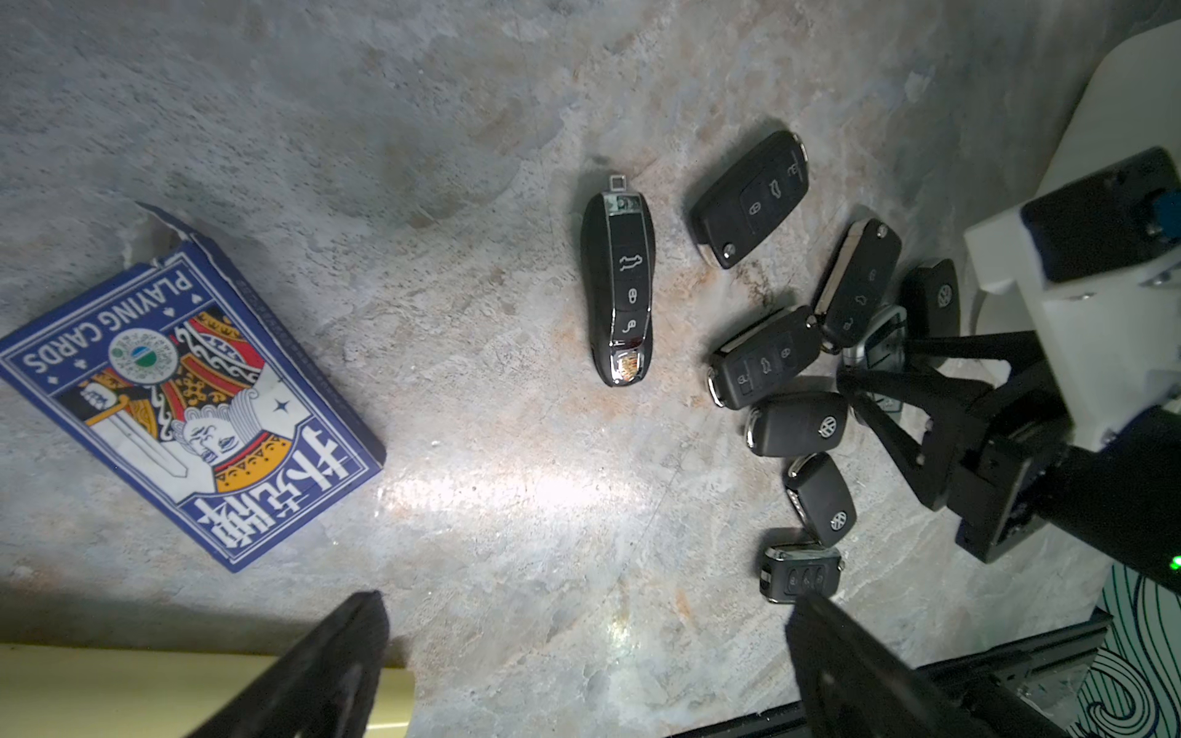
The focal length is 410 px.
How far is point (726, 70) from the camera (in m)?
0.18
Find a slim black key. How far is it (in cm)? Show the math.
Position in the image: (619, 288)
Opposite edges: (583, 280), (653, 280)
Size in the image = 653 − 583 = 70 px
True size ≈ 2.9 cm
Depth = focal length × true size / size in the image = 410 × 2.9 / 70 = 17.0 cm
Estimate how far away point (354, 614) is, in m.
0.08
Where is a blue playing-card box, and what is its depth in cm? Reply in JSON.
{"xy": [185, 395], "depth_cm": 12.6}
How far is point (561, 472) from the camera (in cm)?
20.0
